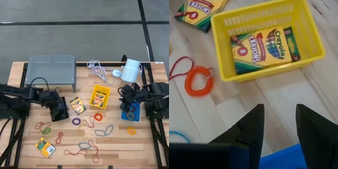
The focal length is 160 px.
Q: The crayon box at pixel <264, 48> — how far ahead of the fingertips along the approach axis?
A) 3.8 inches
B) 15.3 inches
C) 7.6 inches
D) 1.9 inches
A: C)
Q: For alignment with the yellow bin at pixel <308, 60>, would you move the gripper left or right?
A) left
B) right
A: B)
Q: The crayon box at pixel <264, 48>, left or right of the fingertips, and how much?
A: Left by 0.5 inches
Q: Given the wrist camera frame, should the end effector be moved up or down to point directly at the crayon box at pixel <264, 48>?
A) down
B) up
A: B)
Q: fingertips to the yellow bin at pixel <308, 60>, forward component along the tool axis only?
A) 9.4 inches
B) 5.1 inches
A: B)
